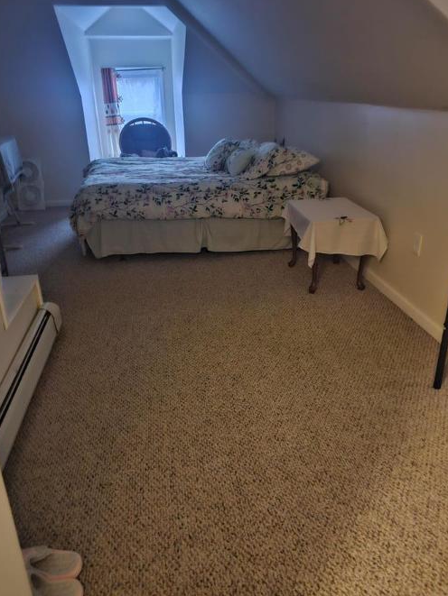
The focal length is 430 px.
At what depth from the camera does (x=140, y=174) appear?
3.58 meters

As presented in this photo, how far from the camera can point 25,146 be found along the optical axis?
487cm

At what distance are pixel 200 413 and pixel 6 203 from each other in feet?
11.8

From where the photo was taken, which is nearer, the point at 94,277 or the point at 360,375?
the point at 360,375

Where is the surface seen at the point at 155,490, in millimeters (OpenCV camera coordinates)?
(-225, 631, 1407)

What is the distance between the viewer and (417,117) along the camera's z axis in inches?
88.6

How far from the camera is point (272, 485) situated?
1421 mm

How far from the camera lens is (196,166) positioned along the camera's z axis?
13.1 feet

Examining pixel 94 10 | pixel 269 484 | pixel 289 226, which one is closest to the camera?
pixel 269 484

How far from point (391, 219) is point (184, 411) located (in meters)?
1.70

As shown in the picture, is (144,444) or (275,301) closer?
(144,444)

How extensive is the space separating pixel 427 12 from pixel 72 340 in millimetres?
2081

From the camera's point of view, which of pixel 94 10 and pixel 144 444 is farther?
pixel 94 10

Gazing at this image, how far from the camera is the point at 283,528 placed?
50.6 inches

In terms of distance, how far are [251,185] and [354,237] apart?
978mm

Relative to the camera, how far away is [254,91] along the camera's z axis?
5006 mm

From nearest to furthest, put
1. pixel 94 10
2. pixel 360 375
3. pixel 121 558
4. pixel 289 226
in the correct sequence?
pixel 121 558 → pixel 360 375 → pixel 289 226 → pixel 94 10

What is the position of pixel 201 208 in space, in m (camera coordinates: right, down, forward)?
(-0.17, -0.67, 3.20)

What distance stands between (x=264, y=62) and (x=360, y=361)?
288 cm

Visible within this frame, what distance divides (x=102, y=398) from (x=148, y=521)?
0.65 m

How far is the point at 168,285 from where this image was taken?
291 centimetres

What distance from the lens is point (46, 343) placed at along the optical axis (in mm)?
2069

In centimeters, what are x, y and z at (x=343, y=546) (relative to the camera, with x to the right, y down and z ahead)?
(34, 71, 123)
